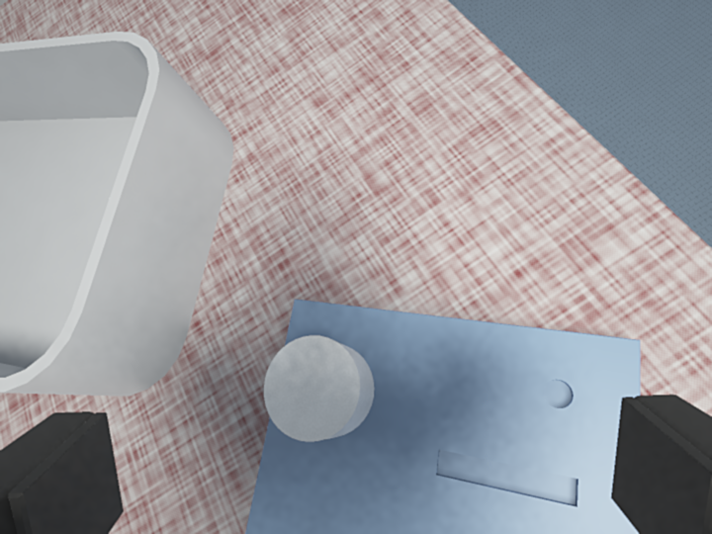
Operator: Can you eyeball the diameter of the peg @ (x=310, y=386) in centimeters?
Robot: 5 centimeters
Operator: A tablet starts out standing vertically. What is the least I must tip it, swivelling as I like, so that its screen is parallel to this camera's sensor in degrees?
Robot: 67°
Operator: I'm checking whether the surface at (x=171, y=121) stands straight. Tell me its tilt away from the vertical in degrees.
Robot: 0°
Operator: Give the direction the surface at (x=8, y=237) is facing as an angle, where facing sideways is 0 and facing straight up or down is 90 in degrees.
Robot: 90°
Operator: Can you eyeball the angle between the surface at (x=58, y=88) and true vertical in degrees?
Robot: 0°
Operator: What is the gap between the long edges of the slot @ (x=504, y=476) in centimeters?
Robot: 1 centimeter
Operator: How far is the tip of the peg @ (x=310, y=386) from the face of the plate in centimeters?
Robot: 3 centimeters
